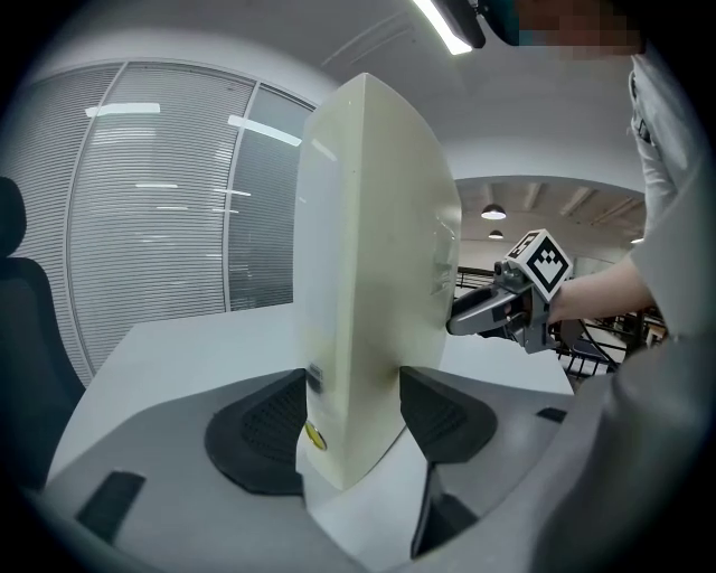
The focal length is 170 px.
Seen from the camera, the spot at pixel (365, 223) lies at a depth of 6.8 centimetres.
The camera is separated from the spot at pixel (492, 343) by 39.9 centimetres.
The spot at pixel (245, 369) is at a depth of 24.9 centimetres.
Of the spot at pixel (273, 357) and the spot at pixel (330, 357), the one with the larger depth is the spot at pixel (273, 357).
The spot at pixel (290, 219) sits 101.2 centimetres from the camera.
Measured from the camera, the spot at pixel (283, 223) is 98.6 centimetres away.
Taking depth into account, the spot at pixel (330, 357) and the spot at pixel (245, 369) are 27.1 centimetres apart.
